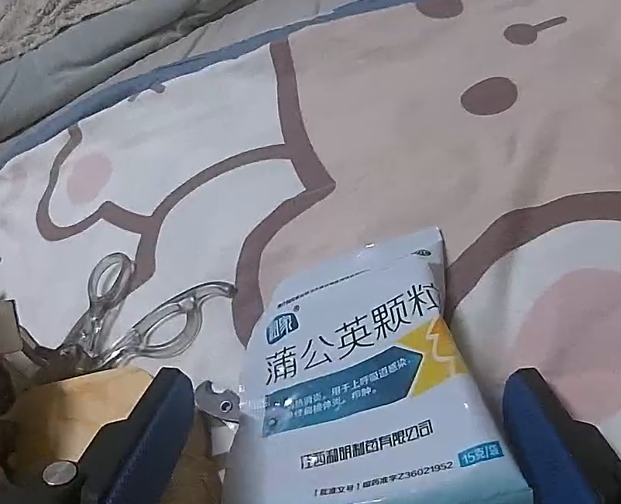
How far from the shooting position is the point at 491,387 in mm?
105

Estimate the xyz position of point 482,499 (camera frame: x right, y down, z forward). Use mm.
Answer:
(32, 47, 78)

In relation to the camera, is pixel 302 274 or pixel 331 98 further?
pixel 331 98

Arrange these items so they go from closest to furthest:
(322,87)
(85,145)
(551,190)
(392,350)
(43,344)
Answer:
1. (392,350)
2. (551,190)
3. (43,344)
4. (322,87)
5. (85,145)

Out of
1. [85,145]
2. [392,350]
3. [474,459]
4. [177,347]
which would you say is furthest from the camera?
[85,145]

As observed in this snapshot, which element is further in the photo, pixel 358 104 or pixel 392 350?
pixel 358 104

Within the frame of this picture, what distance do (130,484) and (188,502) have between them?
30 millimetres

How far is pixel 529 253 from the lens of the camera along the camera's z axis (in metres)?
0.123

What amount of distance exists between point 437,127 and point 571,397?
0.125m

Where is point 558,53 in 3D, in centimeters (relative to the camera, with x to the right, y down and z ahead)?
(10.8, -8.8, 17.8)

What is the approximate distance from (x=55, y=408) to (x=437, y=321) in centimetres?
12.6

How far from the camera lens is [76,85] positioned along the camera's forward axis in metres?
0.581

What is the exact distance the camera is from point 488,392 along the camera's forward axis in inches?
4.12

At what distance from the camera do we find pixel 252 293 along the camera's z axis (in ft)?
0.553

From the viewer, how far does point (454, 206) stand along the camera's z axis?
0.151m

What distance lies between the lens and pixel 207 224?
0.207m

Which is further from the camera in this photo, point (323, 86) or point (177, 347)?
point (323, 86)

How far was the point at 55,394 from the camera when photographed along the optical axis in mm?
144

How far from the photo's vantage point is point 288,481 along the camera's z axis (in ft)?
0.318

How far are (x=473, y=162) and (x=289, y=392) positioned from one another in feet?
0.335

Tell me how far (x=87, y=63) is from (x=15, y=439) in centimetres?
58.2

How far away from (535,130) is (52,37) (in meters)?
0.682

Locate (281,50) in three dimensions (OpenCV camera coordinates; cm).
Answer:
(-1.8, -11.5, 25.7)
